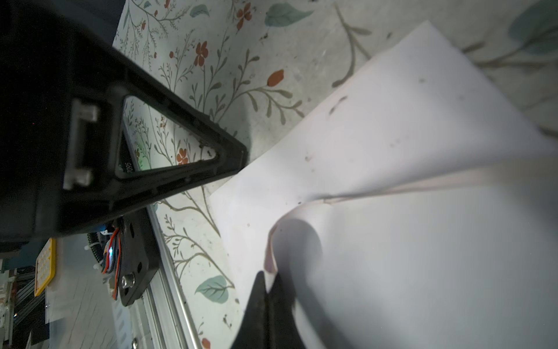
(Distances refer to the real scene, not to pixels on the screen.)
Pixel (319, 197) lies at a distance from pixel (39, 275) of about 704 mm.
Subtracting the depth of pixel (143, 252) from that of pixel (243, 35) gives -39 mm.
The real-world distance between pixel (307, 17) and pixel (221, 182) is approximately 99 mm.
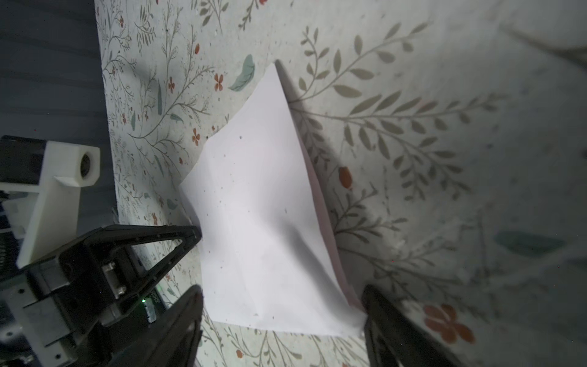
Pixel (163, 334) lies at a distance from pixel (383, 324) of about 78 mm.
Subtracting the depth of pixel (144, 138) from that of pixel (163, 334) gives -209 mm.
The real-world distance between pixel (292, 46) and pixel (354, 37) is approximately 32 mm.
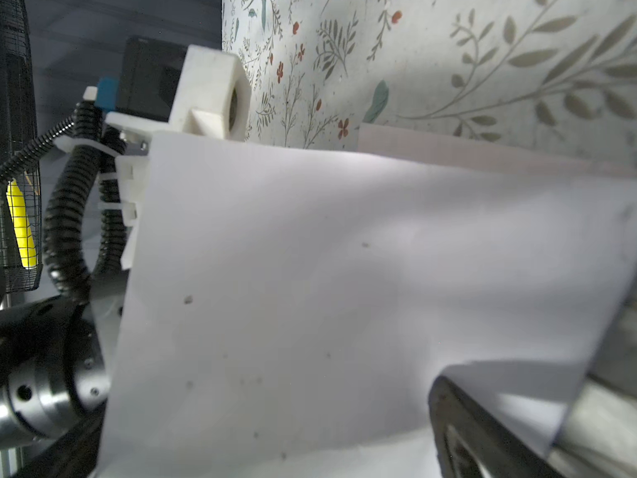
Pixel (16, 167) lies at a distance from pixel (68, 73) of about 455 mm.
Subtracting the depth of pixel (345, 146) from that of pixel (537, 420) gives -87 mm.
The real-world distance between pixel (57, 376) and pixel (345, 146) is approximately 170 mm.
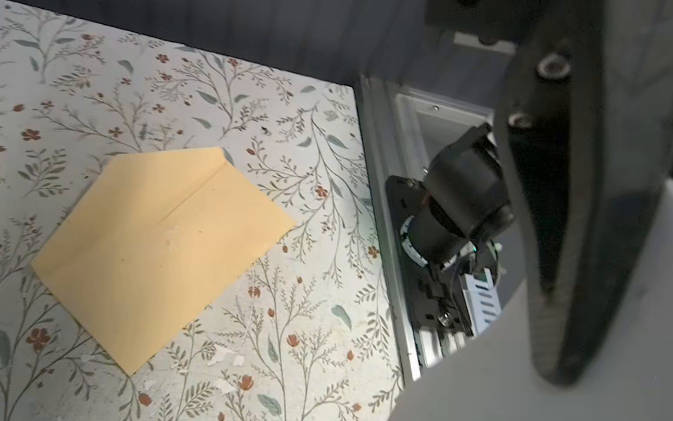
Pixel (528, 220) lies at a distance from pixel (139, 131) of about 443 mm.
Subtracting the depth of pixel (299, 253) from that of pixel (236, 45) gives 191 mm.
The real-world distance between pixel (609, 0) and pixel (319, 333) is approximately 340 mm.
